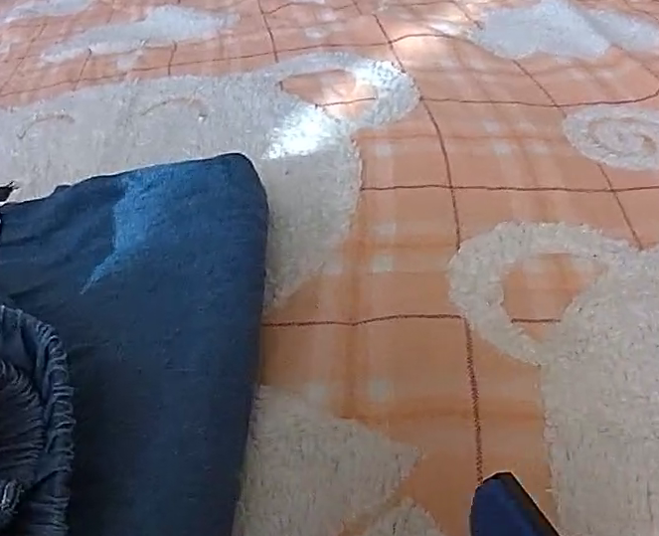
The estimated depth of the spot at pixel <162, 206> from the camera is 23 centimetres.
Between the spot at pixel <656, 61> and the spot at pixel <18, 92>, the one closer to the camera is the spot at pixel <656, 61>.
The z-distance from the camera to the spot at pixel <447, 379> is 19 centimetres.
